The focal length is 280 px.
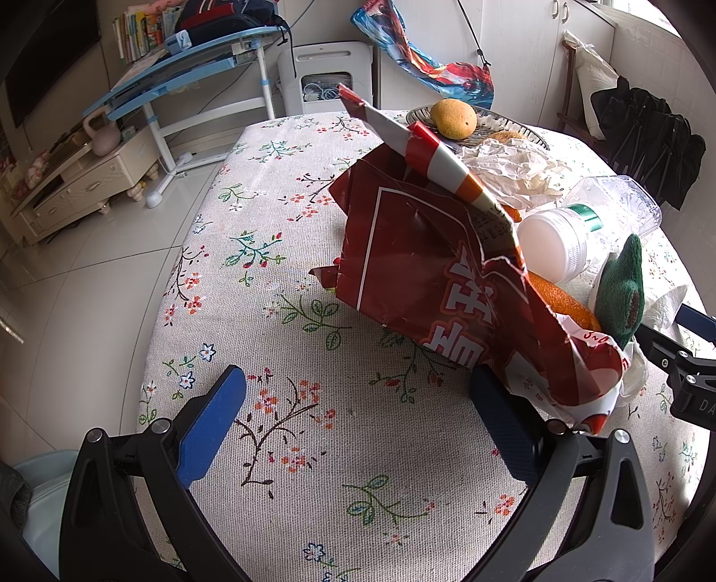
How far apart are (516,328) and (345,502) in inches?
3.48

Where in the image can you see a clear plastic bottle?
[577,232]

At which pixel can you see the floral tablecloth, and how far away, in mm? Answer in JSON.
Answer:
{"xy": [278, 287], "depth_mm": 140}

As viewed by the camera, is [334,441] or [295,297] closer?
[334,441]

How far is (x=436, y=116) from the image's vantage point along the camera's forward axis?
224mm

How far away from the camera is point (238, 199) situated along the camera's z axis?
0.183 m

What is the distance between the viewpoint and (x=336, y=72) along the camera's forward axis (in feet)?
2.640

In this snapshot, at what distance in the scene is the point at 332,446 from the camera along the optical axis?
0.319ft

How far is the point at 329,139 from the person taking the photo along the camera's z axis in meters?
0.233

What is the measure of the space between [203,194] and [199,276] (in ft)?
3.455

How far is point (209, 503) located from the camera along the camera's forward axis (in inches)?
3.15

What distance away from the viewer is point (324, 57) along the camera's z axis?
74.3 centimetres

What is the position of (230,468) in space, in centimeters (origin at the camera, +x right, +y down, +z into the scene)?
(-5.3, 7.5, 9.0)

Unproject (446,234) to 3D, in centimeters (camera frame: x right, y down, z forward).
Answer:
(2.7, -1.7, 7.7)

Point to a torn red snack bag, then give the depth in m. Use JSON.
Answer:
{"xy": [428, 267], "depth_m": 0.087}

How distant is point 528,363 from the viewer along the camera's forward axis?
77 millimetres

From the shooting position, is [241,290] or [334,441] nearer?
[334,441]

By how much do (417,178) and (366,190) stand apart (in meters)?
0.018

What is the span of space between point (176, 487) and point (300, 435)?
6.2 cm

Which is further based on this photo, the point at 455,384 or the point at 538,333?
the point at 455,384
